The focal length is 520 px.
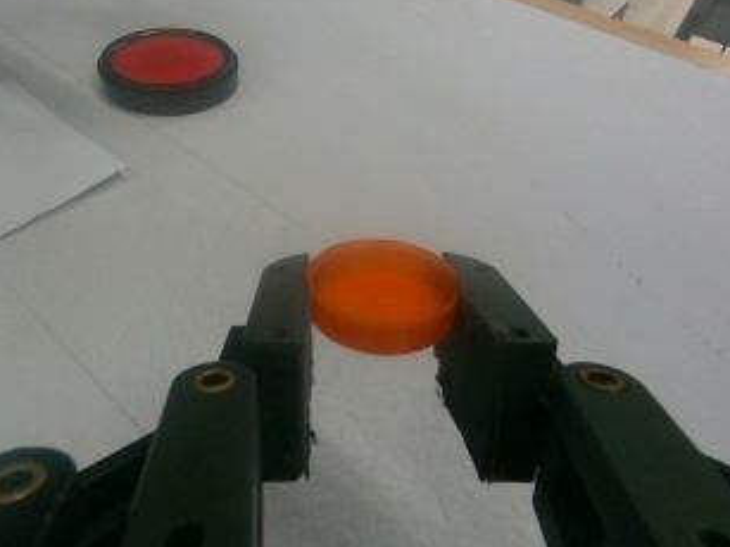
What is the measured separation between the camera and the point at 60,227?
18.4 cm

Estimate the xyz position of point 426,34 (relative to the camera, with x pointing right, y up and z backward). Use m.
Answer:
(0.039, 0.154, -0.334)

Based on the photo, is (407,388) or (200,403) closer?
(200,403)

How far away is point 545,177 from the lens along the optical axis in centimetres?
24.2

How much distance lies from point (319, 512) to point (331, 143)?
0.534 feet

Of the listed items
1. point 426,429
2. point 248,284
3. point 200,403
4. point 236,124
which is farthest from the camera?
point 236,124

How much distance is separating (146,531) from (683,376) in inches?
7.06

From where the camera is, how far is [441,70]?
30.2 cm

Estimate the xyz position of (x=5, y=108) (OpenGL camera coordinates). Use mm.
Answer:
(-168, 77, -228)

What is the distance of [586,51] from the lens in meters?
0.341

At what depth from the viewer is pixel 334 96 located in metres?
0.268

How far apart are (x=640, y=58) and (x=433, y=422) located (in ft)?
1.004

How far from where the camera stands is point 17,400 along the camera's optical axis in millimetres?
138

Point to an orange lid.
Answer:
(381, 296)

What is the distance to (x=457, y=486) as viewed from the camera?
14.0cm

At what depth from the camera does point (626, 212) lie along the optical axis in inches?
9.09

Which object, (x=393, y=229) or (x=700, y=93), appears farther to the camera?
(x=700, y=93)

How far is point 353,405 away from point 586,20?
1.346ft
